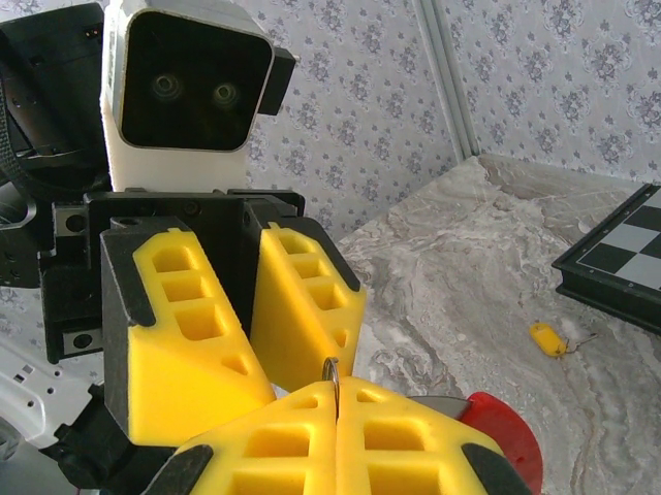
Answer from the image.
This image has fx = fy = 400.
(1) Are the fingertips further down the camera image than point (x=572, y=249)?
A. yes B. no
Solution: A.
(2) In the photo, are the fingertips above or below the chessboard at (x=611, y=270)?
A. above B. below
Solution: B.
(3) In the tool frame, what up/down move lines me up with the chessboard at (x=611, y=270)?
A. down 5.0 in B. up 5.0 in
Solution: A.
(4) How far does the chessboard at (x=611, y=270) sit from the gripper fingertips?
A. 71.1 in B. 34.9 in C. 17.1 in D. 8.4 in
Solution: C.
